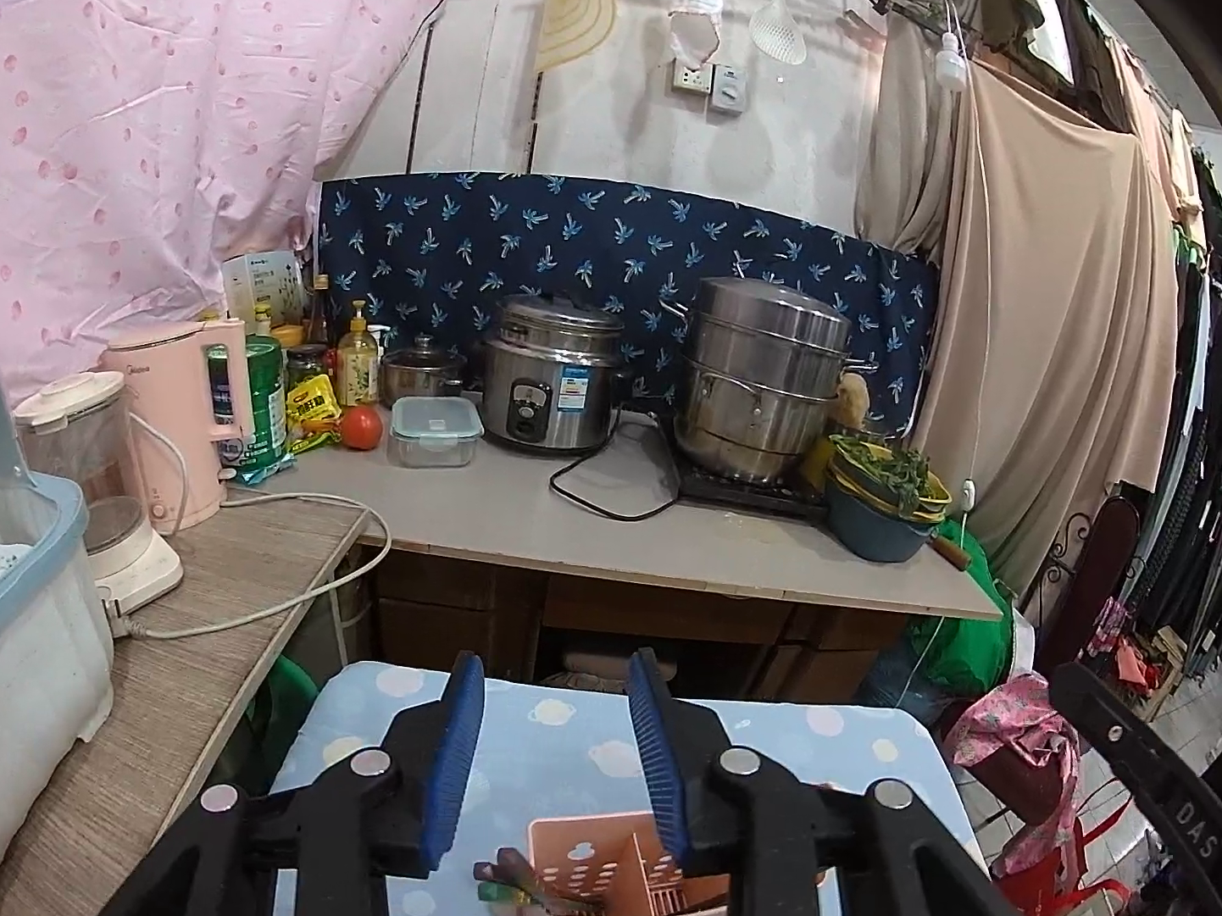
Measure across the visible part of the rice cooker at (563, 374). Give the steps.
True size ≈ 24.5 cm
Opposite edges: (485, 372), (623, 376)
Apparent size = √((623 − 485)² + (376 − 372)²) = 138 px
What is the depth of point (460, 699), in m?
0.10
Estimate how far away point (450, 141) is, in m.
0.95
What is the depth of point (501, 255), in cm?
100.1
